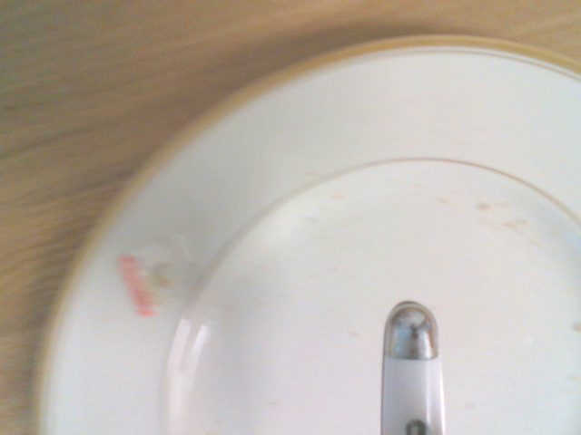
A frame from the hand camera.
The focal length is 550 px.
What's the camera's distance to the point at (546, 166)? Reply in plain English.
I'd estimate 0.232 meters.
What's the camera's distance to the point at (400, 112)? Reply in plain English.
I'd estimate 0.227 meters.
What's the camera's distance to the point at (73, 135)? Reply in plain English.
I'd estimate 0.233 meters.
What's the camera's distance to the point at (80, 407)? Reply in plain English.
I'd estimate 0.226 meters.
